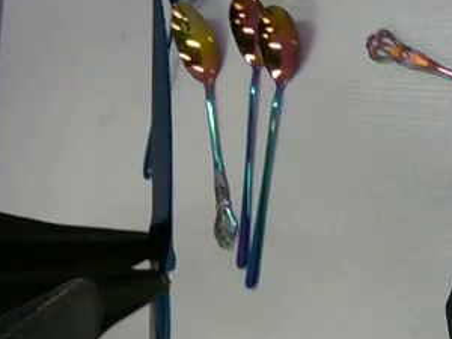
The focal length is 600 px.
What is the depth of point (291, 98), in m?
0.437
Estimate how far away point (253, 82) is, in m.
0.459
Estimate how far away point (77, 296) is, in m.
0.133
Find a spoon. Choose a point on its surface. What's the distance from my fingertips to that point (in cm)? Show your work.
Where the fingertips would meet: pixel (270, 291), depth ~ 14.9 cm
Spoon: pixel (193, 36), depth ~ 47.4 cm
Ahead = object depth - fingertip depth = 47.4 - 14.9 = 32.5 cm
Right of the fingertips ~ -6.2 cm
Down from the fingertips ~ -15.8 cm
Straight-line distance = sqrt(ahead**2 + right**2 + down**2) = sqrt(32.5**2 + (-6.2)**2 + (-15.8)**2) = 36.7 cm
